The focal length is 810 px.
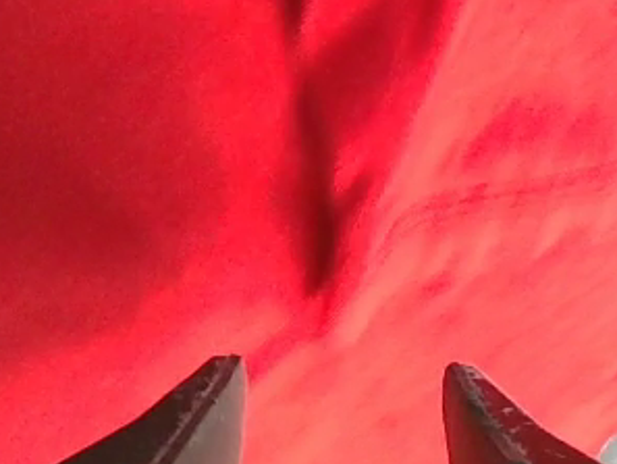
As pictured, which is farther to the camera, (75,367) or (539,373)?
(539,373)

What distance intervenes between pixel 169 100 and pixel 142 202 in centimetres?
1.8

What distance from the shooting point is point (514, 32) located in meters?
0.172

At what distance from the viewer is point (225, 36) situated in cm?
13.4

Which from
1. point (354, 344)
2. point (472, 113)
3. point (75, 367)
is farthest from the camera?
point (354, 344)

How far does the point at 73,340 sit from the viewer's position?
0.146m

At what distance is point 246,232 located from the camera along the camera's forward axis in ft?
0.517

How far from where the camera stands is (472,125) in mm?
181

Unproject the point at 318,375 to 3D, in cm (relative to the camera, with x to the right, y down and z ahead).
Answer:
(0.3, 3.5, 19.6)

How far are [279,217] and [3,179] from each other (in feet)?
0.182

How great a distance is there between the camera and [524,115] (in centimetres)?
19.2

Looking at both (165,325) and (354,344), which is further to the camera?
(354,344)

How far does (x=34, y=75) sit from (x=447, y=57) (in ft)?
0.260

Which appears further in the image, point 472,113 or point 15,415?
point 472,113

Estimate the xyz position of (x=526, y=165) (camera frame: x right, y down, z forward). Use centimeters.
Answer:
(5.6, -1.7, 20.4)

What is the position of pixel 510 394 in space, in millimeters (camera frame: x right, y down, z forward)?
(69, 55, 270)

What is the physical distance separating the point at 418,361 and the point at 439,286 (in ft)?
0.086

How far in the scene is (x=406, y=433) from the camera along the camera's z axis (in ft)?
0.789

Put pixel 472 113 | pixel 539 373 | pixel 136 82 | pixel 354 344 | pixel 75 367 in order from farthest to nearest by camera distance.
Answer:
pixel 539 373 → pixel 354 344 → pixel 472 113 → pixel 75 367 → pixel 136 82

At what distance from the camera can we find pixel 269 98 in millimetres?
146

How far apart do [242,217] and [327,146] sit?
0.86 inches

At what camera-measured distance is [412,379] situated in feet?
0.744

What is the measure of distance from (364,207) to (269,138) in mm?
31
